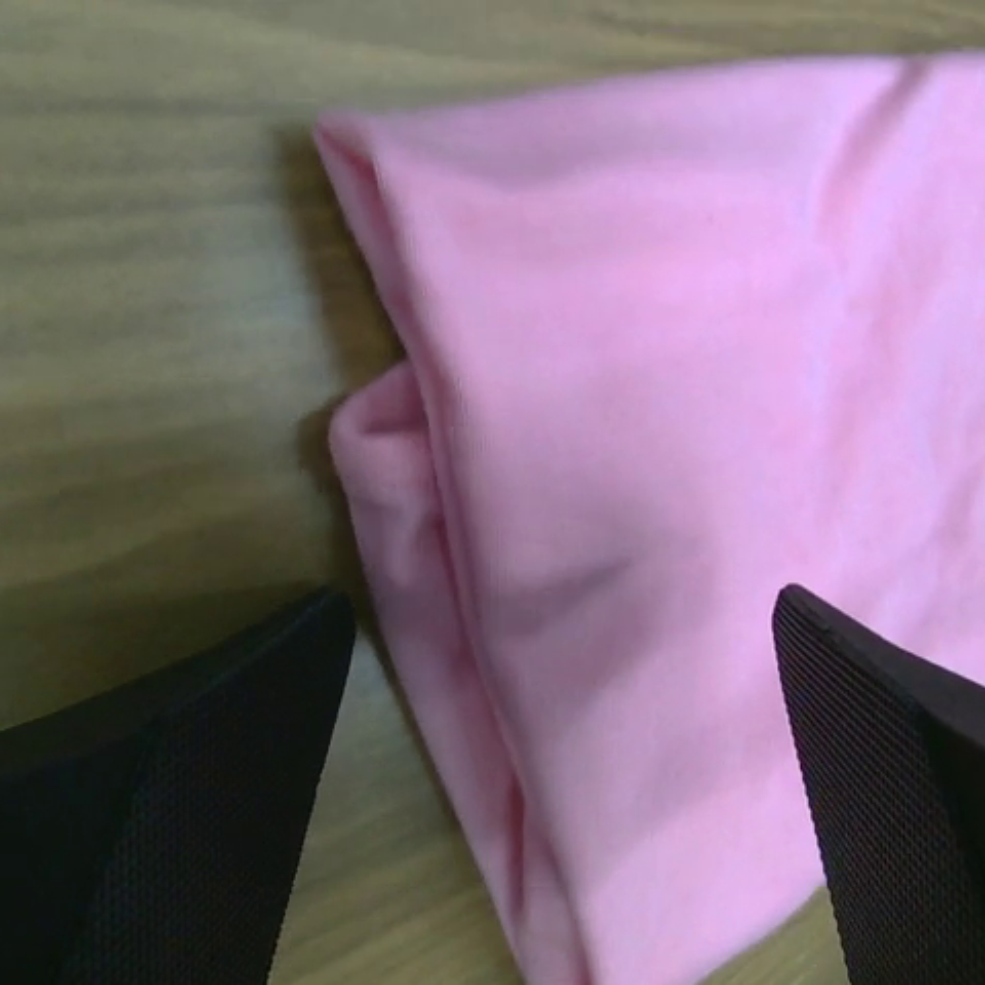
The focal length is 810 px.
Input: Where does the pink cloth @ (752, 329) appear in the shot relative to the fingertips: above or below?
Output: Above.
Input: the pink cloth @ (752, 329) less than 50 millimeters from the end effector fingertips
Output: No.
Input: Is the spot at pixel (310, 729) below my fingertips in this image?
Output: Yes.
